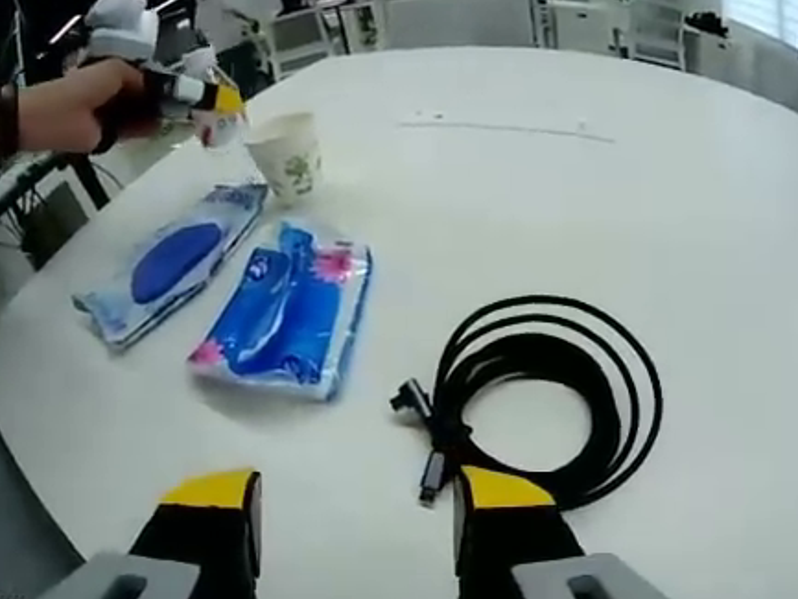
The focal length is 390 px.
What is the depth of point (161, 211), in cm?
47.6
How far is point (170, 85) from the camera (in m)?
0.290
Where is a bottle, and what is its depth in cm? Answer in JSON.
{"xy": [225, 118], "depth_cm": 36.7}
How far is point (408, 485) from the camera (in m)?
0.173
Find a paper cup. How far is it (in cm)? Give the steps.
Pixel: (288, 157)
Opposite edges: (254, 162), (319, 156)
Span in pixels = sqrt((319 - 254)^2 + (162 - 156)^2) = 65 px
Physical span: about 6.1 cm
Distance from the camera = focal length * physical span / span in pixels = 390 * 6.1 / 65 = 36.6 cm
